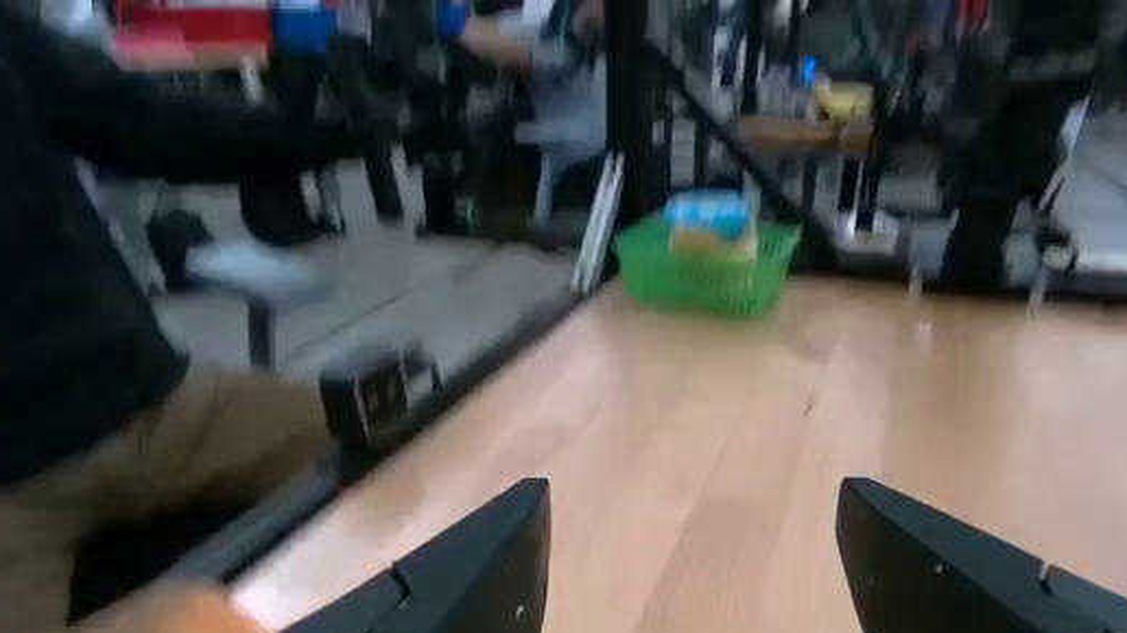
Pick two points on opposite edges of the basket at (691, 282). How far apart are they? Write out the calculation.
Actual span ≈ 14.4 cm
Opposite edges: (622, 262), (785, 273)
Apparent span = √((785 - 622)² + (273 - 262)²) = 163 px
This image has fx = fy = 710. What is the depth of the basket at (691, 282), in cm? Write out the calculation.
Depth = focal length · actual span / apparent span = 710 · 14.4 / 163 = 62.7 cm
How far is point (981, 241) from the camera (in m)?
0.664
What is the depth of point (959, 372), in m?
0.519
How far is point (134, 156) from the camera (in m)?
0.716
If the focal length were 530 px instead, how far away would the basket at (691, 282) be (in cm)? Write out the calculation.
Depth = focal length · actual span / apparent span = 530 · 14.4 / 163 = 46.8 cm
